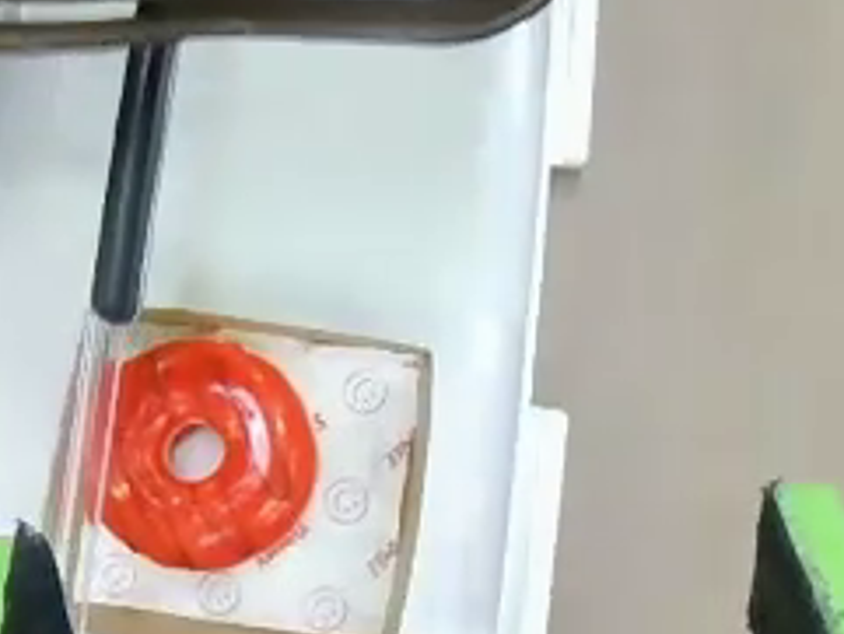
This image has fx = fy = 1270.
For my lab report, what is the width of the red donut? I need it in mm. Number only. 81
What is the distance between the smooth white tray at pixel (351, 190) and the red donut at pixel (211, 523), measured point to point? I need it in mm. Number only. 150
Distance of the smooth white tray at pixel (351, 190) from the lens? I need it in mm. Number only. 531
